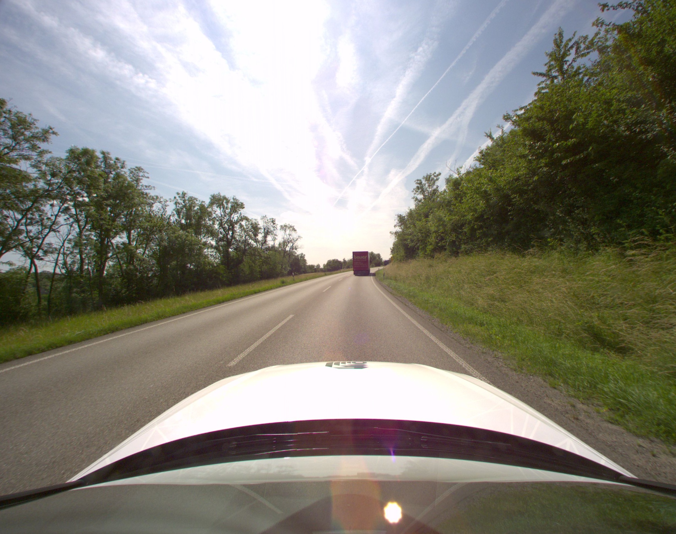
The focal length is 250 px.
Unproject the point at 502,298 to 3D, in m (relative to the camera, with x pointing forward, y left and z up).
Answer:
(7.90, -4.99, -1.01)

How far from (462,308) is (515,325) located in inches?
83.9

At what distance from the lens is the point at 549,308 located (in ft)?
17.5

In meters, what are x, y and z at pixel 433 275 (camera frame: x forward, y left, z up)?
(15.70, -5.64, -0.61)

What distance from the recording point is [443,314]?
7645 mm

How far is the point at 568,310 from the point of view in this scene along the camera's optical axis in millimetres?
5124

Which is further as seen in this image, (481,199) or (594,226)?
(481,199)

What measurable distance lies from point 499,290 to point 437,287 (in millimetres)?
5823

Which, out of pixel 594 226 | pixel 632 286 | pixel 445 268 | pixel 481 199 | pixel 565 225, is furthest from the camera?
pixel 445 268

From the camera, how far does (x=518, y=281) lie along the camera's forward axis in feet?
25.7

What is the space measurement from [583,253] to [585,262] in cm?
74

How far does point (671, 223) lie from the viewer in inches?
221

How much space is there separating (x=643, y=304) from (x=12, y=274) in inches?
1290

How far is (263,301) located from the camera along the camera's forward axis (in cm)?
1182

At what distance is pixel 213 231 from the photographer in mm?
48262

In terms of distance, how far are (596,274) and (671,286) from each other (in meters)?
1.42

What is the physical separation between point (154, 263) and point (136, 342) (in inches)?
1321

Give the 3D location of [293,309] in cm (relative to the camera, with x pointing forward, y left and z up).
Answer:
(925, 180, -160)

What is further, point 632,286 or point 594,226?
point 594,226

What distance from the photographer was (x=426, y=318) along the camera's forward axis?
293 inches

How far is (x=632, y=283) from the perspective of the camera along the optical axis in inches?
200

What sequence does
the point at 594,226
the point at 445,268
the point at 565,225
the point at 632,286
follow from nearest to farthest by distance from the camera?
the point at 632,286
the point at 594,226
the point at 565,225
the point at 445,268

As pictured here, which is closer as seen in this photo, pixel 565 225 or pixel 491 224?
pixel 565 225
